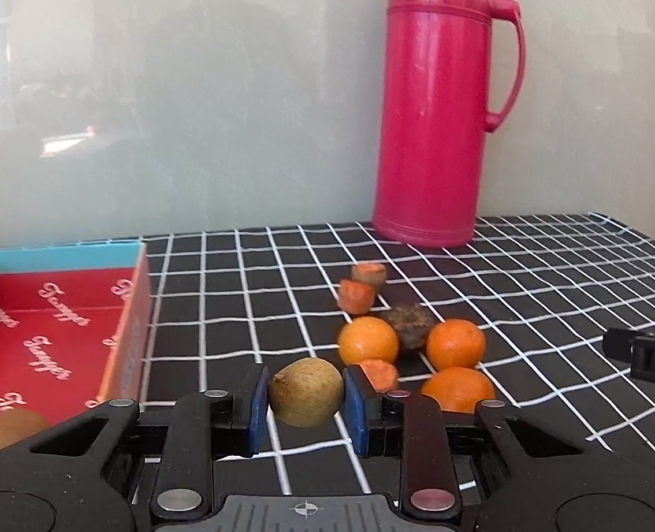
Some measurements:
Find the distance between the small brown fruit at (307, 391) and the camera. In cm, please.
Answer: I'd say 12.8 centimetres.
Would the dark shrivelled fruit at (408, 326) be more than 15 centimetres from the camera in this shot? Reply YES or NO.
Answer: YES
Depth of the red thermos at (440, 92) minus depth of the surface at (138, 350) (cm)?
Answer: I'd say 17.7 centimetres.
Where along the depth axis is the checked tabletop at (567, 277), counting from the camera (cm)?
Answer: Somewhere near 43.6 centimetres.
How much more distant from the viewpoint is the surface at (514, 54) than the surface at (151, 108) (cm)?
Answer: It's 8.3 centimetres farther away.
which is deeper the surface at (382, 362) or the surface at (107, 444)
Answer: Probably the surface at (382, 362).
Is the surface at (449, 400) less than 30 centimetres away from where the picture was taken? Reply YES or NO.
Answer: YES
